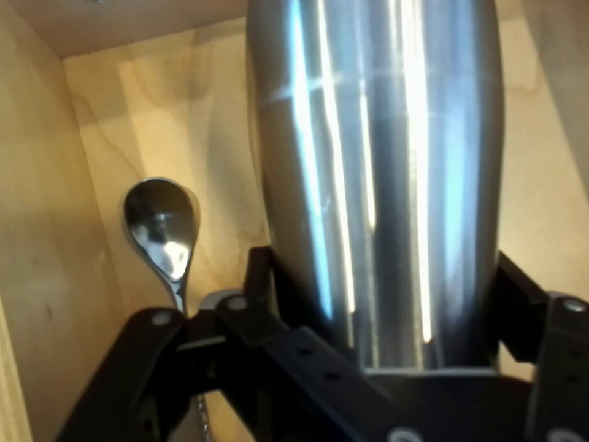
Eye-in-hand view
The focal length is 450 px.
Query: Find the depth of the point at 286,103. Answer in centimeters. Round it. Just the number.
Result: 13
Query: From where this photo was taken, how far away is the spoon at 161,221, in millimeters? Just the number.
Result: 176
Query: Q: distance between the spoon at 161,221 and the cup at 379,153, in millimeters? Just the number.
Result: 93
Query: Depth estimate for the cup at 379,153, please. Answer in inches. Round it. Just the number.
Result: 5
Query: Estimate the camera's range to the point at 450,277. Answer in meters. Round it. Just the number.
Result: 0.13
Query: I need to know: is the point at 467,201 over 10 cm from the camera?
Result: Yes.
